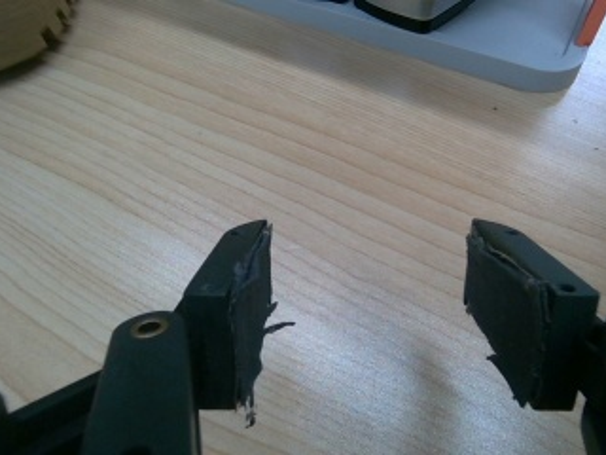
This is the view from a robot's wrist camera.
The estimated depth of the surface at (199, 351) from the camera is 3 in.
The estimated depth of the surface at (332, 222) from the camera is 6 in.
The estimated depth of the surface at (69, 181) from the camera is 7 in.
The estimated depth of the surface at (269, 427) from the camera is 5 in.
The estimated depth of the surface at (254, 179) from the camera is 7 in.
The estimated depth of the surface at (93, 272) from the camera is 6 in.
